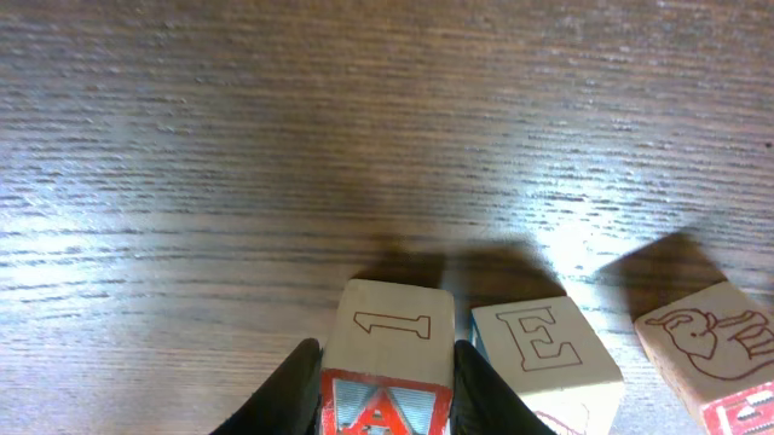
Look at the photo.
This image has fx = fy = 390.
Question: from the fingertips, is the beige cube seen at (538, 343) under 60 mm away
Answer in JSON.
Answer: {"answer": true}

